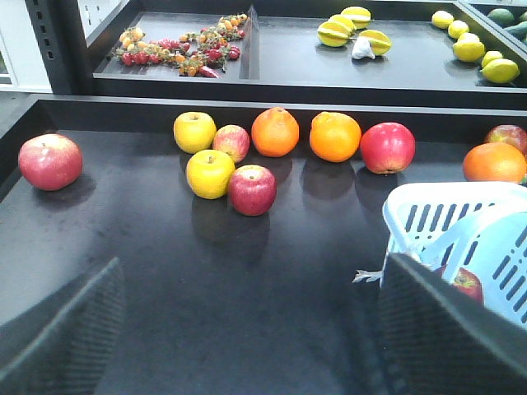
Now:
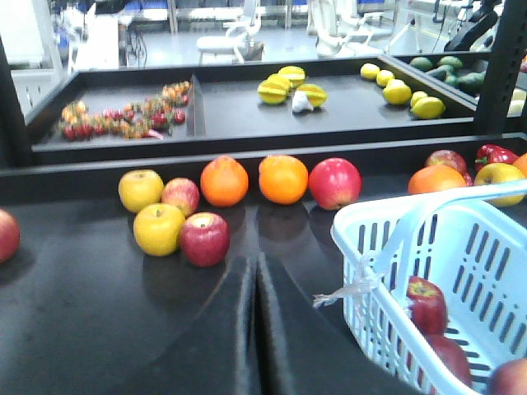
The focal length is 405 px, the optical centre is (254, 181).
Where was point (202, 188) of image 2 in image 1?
[253, 136]
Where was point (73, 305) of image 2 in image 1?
[129, 235]
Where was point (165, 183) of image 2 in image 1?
[217, 128]
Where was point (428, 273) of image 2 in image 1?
[470, 258]
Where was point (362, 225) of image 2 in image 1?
[415, 205]
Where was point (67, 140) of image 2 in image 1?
[124, 66]
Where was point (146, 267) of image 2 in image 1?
[195, 208]
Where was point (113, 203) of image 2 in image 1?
[167, 139]
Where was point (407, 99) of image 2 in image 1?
[478, 58]
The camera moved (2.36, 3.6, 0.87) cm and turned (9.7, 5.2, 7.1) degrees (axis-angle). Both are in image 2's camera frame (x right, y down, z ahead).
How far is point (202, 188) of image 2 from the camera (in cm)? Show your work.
In image 1: (253, 136)
Lens distortion: small
Corrected for the turn = (253, 136) rotated by (-9.7, -5.2, -7.1) degrees = (215, 207)
Disparity in y = 207 - 188 = 19 px
Pixels from centre = 207 - 181 = 26 px
Depth = (focal length × move down - pixels from centre × move ahead) / disparity = (405 × 3.6 - 26 × 0.87) / 19 = (1458 - 22.62) / 19 = 1435.38 / 19 = 75.5 cm
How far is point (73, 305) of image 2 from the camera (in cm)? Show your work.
In image 1: (129, 235)
Lens distortion: small
Corrected for the turn = (129, 235) rotated by (-9.7, -5.2, -7.1) degrees = (94, 329)
Disparity in y = 329 - 305 = 24 px
Pixels from centre = 329 - 181 = 148 px
Depth = (focal length × move down - pixels from centre × move ahead) / disparity = (405 × 3.6 - 148 × 0.87) / 24 = (1458 - 128.76) / 24 = 1329.24 / 24 = 55.4 cm
